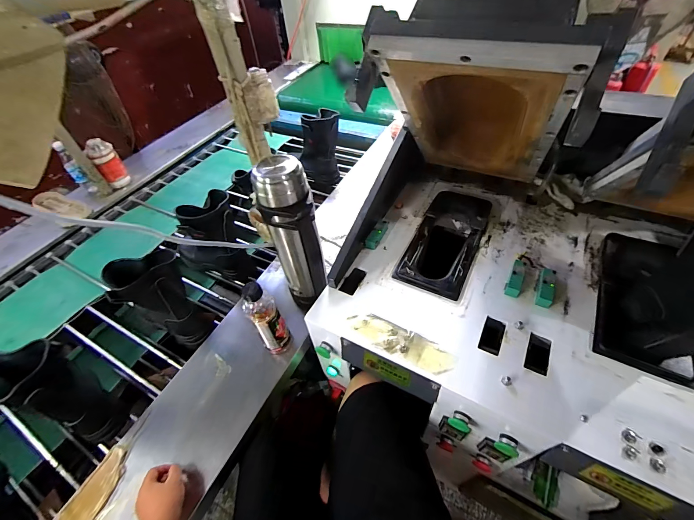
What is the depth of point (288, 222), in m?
0.655
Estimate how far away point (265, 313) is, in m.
0.677
